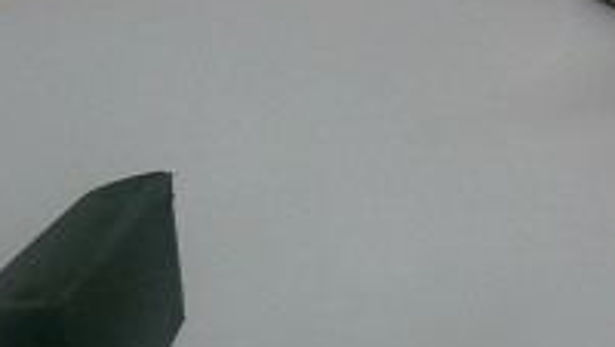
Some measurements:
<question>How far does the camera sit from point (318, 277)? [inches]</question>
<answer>About 9.2 inches.</answer>
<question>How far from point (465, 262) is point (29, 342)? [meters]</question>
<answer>Roughly 0.190 meters.</answer>
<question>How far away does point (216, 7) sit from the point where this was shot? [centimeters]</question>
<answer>About 37.7 centimeters.</answer>
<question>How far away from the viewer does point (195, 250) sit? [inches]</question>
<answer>It's 9.4 inches away.</answer>
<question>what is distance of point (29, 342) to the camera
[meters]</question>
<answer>The camera is 0.074 meters from point (29, 342).</answer>
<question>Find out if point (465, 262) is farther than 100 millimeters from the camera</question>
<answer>yes</answer>
